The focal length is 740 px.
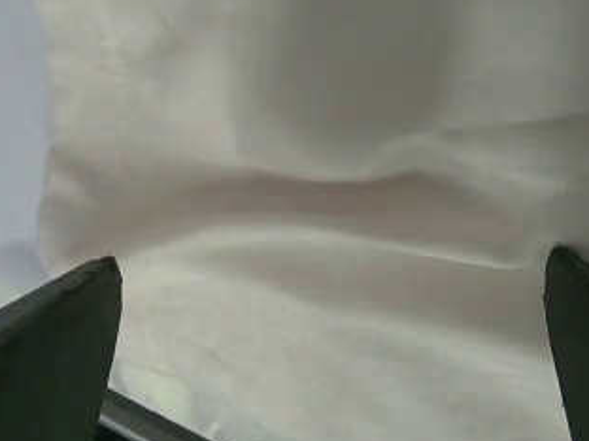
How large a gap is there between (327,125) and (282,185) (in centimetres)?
2.3

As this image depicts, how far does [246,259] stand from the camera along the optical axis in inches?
7.66

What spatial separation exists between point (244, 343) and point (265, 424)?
0.04 metres

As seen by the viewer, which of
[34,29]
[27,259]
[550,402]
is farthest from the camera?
[27,259]

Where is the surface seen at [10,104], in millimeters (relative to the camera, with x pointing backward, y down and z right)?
(-241, -37, -91)

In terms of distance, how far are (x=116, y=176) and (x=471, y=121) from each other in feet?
0.35

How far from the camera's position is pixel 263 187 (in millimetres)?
179

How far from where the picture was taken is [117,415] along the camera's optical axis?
1.308 ft

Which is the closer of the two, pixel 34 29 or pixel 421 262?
pixel 421 262

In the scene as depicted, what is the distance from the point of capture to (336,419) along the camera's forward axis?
0.24 meters

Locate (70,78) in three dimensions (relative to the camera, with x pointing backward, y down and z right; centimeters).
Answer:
(-19.8, -3.8, -5.9)

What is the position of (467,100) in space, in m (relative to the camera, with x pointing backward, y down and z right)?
(-0.138, -0.023, 0.033)

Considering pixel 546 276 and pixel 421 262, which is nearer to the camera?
pixel 546 276

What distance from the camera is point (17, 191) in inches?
11.02

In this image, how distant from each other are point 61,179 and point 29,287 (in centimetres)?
13.8

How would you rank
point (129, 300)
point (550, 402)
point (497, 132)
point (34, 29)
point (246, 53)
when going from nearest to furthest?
point (497, 132)
point (246, 53)
point (550, 402)
point (34, 29)
point (129, 300)

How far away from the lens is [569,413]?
0.13 m

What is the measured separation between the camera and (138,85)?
0.605ft

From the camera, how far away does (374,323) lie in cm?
18.9

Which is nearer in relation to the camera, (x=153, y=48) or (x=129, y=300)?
(x=153, y=48)

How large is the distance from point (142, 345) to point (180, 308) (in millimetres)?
37

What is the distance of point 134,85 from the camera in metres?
0.18

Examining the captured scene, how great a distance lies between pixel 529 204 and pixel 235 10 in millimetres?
73
